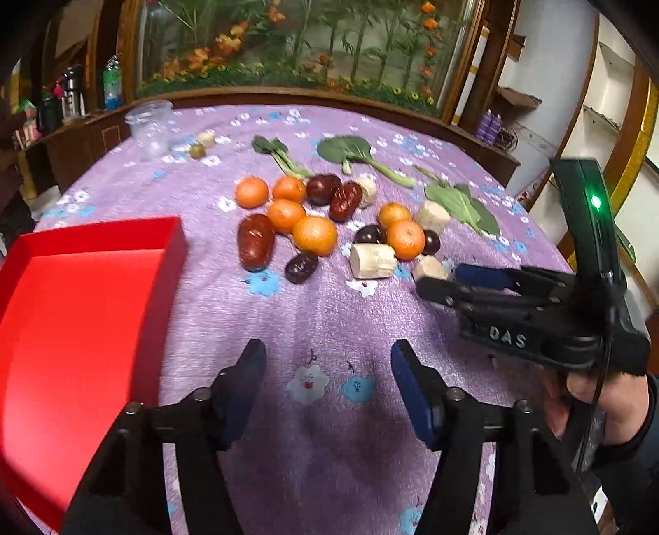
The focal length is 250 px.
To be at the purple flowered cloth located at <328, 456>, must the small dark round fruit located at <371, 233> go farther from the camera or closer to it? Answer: closer
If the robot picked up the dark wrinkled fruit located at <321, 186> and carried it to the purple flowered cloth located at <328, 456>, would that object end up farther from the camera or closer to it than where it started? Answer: closer
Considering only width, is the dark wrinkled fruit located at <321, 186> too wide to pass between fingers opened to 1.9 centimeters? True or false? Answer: true
